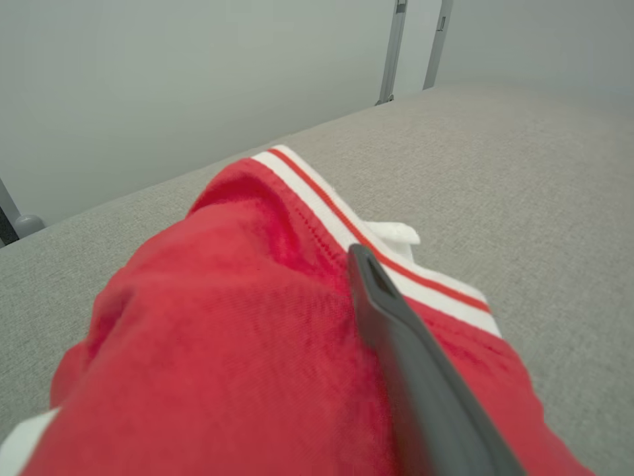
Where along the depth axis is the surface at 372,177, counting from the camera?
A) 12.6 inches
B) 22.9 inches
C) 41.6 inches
A

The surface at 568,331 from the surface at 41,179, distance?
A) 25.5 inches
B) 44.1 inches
A

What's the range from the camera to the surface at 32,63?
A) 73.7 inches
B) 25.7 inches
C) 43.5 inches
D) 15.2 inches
D

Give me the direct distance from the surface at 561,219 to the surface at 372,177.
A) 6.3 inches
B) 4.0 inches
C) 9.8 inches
A

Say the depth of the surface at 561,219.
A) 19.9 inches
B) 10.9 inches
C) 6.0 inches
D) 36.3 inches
B

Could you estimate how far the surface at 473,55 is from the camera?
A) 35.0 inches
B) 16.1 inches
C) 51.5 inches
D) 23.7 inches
A

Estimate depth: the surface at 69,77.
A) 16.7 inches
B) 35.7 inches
A

